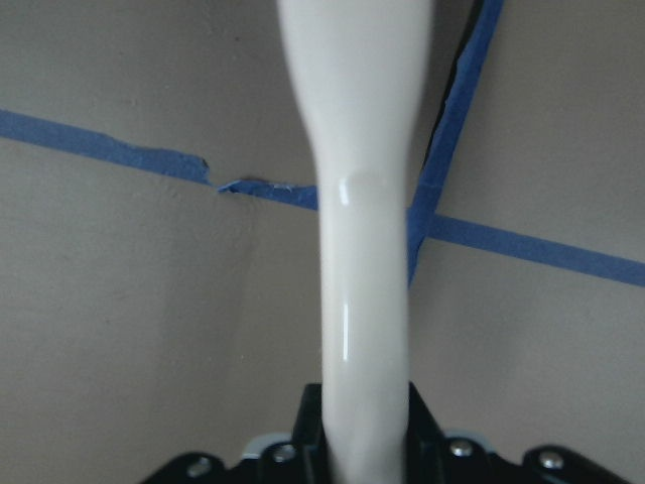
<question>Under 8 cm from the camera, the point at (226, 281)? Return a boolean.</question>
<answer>False</answer>
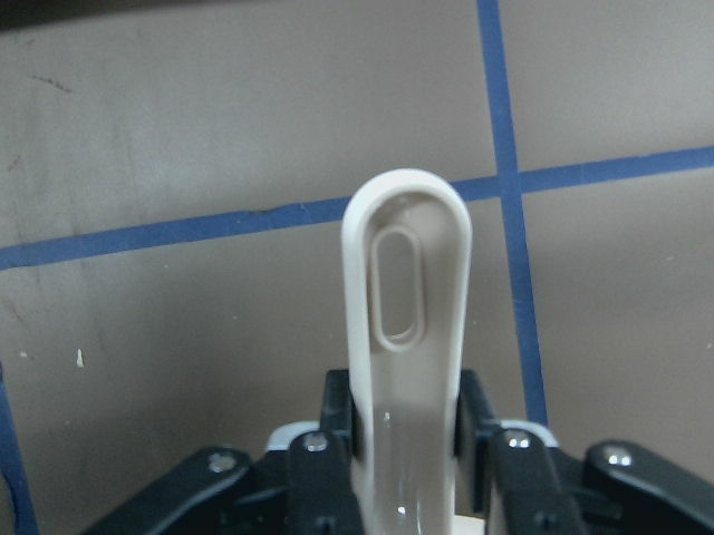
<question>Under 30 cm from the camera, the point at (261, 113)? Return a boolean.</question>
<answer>True</answer>
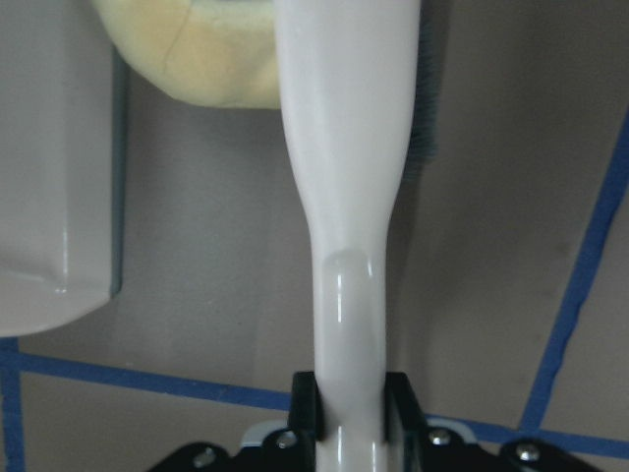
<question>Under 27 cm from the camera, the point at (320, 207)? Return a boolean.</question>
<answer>True</answer>
